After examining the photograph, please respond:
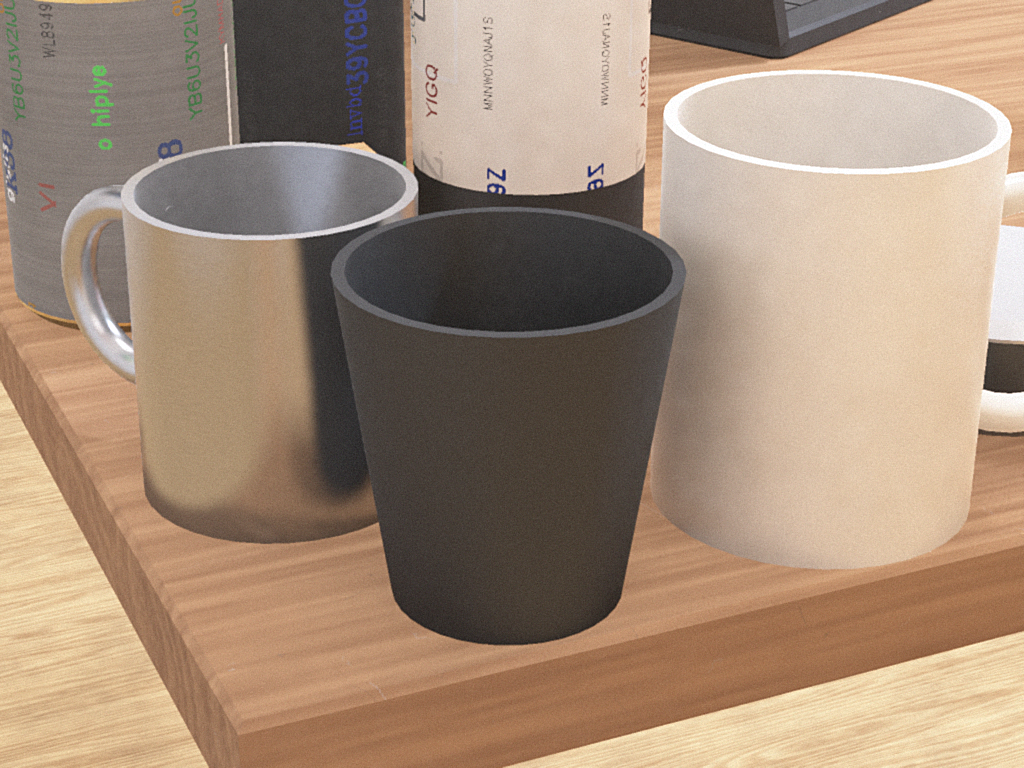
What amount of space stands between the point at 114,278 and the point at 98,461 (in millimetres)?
87

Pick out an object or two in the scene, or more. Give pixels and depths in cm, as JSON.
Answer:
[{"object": "cup", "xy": [507, 415], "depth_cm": 43.8}]

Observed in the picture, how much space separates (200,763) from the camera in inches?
79.81

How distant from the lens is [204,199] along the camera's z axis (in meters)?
0.545

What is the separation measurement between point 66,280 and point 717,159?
192 millimetres

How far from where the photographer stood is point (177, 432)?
20.12 inches

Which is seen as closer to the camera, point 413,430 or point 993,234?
point 413,430

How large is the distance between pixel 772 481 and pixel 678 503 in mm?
32

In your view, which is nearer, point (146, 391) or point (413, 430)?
point (413, 430)

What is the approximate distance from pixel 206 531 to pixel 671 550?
0.118 m

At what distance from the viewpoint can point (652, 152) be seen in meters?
0.801

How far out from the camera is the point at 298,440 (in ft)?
1.655

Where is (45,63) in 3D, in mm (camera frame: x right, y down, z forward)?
(-137, -94, 599)

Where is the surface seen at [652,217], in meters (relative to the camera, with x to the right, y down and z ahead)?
(0.050, -0.060, 0.734)

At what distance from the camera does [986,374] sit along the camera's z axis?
56.2 centimetres

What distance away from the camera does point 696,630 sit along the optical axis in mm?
486

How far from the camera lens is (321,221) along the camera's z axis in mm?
554

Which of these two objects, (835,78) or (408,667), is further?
(835,78)
